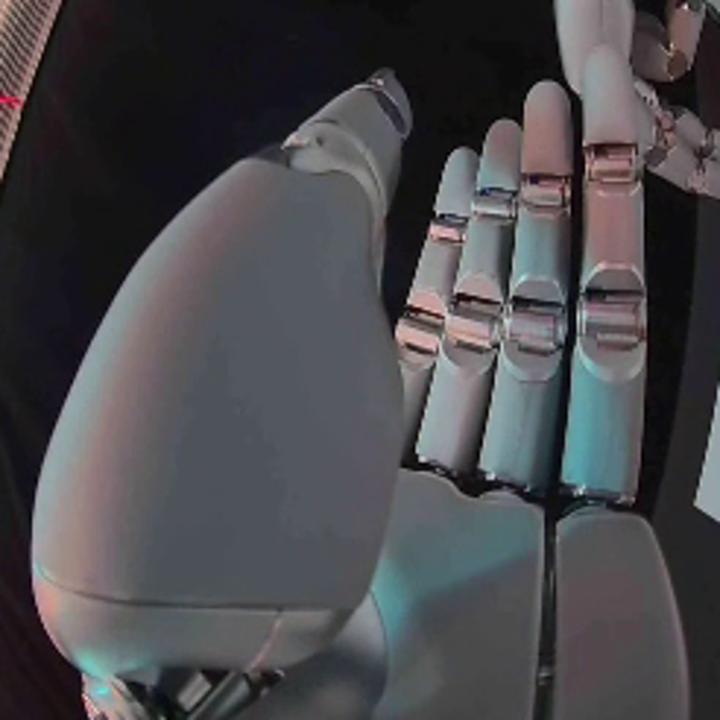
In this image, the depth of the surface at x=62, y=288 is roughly 76.1 cm.
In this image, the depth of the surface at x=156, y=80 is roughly 69.4 cm.
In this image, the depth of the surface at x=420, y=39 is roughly 55.8 cm.
